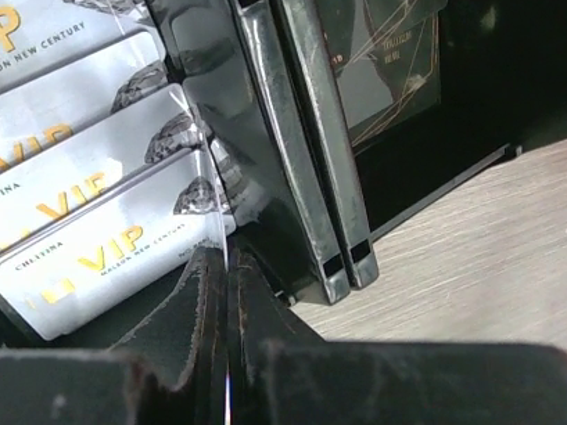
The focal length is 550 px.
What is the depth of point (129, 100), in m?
0.182
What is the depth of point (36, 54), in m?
0.163
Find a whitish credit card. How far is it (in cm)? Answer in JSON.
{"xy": [67, 276], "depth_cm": 20.4}
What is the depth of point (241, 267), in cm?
12.2
